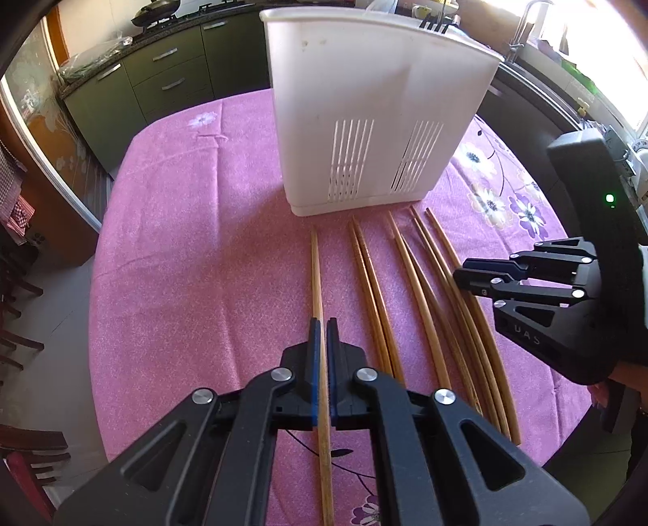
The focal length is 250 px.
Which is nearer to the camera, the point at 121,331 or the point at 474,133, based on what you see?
the point at 121,331

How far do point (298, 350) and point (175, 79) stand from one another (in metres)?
1.655

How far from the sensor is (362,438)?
13.7cm

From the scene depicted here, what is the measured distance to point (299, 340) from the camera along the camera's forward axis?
166 millimetres

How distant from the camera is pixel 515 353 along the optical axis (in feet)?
0.530

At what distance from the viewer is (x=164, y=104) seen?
1.056 metres

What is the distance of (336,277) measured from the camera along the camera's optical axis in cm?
18.6

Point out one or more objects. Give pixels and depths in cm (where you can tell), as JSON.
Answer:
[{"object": "sink counter", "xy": [538, 96]}, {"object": "tall white slotted utensil holder", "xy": [364, 121], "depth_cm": 12.6}, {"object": "wok", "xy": [157, 11]}]

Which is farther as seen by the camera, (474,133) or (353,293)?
(474,133)

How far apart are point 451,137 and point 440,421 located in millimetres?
176

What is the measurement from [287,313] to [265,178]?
5.26 inches

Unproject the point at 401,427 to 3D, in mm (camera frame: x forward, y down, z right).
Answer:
(55, 44, 22)

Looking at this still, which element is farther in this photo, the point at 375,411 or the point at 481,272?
the point at 481,272

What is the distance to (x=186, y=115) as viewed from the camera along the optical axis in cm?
28.9

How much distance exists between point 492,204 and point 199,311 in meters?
0.312

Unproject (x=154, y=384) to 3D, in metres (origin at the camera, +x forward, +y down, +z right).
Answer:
(0.141, 0.091, -0.127)

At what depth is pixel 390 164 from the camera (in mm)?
165

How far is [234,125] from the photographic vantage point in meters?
0.269
